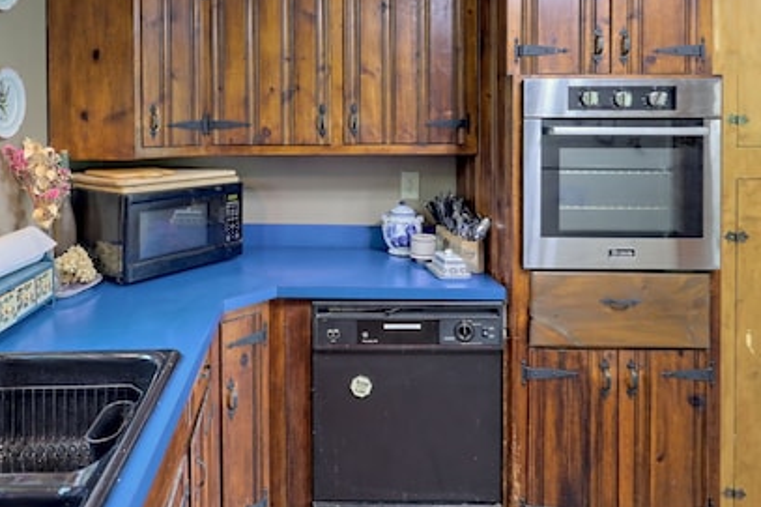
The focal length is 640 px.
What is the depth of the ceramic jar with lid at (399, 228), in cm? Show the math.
Edges: (402, 200), (402, 257)
True span ≈ 22.8 cm
Span in pixels = 257 − 200 = 57 px
Depth = focal length × true span ÷ span in pixels = 640 × 22.8 ÷ 57 = 256.0 cm
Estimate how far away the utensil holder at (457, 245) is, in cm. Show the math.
Edges: (435, 226), (483, 272)
True span ≈ 23.3 cm
Span in pixels = √((483 − 435)² + (272 − 226)²) = 66 px
Depth = focal length × true span ÷ span in pixels = 640 × 23.3 ÷ 66 = 225.9 cm
